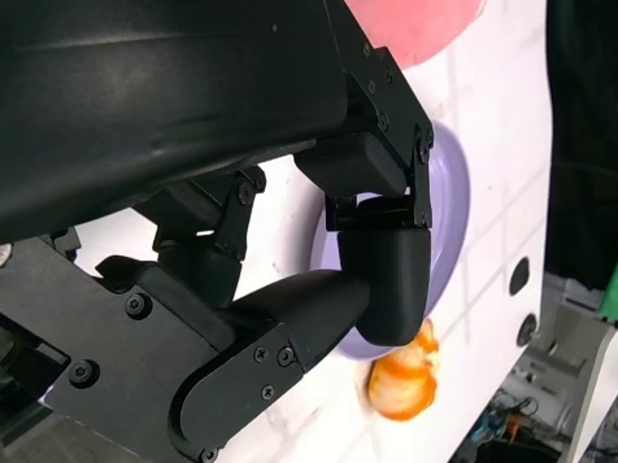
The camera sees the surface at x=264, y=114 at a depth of 8 cm.
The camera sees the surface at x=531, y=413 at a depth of 293 cm.
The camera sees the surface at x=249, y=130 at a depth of 8 cm.
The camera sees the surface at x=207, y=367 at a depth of 9 cm.
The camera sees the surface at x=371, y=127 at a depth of 12 cm.
